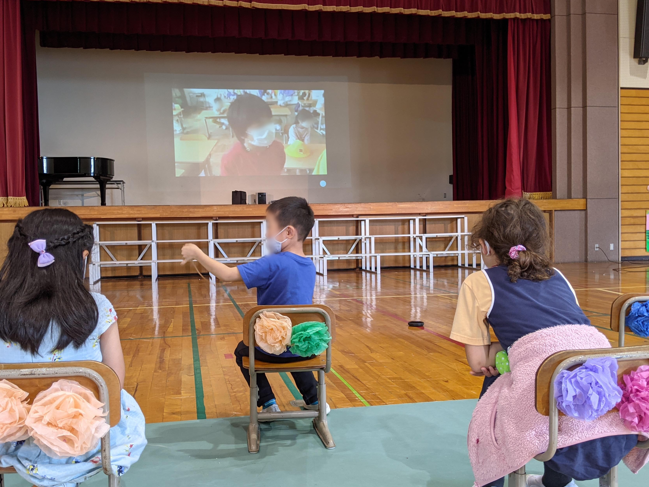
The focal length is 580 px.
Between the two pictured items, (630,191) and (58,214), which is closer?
(58,214)

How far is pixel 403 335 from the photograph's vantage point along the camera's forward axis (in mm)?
4184

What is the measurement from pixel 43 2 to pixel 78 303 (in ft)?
30.3

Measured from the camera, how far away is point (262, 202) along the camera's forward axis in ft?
32.1

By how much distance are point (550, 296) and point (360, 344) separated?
8.07 ft

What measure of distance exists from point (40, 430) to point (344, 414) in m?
1.60

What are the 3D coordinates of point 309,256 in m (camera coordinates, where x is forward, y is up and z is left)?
(8.56, -0.18, 0.23)

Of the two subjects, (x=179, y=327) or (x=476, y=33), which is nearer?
(x=179, y=327)

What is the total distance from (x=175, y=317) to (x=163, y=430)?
278cm

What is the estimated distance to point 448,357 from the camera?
3.55 metres

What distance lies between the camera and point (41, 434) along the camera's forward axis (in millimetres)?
1133

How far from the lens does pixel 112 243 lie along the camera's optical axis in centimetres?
765

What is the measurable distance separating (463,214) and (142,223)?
16.1 ft

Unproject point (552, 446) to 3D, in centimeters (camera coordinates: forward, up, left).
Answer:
(131, -45, -51)

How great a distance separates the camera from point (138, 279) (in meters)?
8.47

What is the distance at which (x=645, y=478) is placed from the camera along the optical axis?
6.26 feet

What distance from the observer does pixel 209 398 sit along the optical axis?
2.80m

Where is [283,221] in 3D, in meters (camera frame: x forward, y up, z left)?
(2.28, 0.09, 0.16)

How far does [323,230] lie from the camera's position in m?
9.05

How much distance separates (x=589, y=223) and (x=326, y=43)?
5508mm

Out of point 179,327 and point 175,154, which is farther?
point 175,154

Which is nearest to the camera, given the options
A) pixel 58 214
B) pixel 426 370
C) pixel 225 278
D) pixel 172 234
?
pixel 58 214

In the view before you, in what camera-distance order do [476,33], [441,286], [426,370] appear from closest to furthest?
1. [426,370]
2. [441,286]
3. [476,33]
